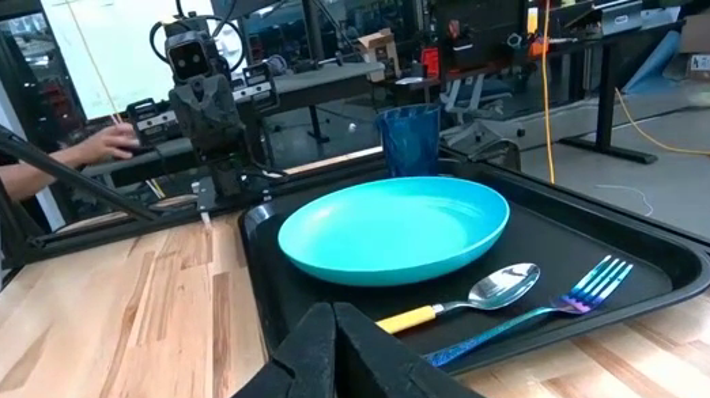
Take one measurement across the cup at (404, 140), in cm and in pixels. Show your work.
Real size ≈ 7.7 cm
Endpoints: (382, 140), (438, 140)
Apparent size = 438 - 382 = 56 px
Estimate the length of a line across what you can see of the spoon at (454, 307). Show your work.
Real size ≈ 12.3 cm
Endpoints: (402, 330), (539, 272)
Apparent size = √((539 - 402)² + (330 - 272)²) = 149 px
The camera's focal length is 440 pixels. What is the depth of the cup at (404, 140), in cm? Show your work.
Distance = focal length × real size / apparent size = 440 × 7.7 / 56 = 60.5 cm
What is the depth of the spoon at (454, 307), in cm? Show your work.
Distance = focal length × real size / apparent size = 440 × 12.3 / 149 = 36.3 cm
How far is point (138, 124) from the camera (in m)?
0.553
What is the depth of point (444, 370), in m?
0.306
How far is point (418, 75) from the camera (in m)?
2.542
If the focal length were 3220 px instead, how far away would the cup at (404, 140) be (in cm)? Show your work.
Distance = focal length × real size / apparent size = 3220 × 7.7 / 56 = 442.8 cm
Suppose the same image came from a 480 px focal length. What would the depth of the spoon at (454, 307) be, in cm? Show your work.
Distance = focal length × real size / apparent size = 480 × 12.3 / 149 = 39.6 cm
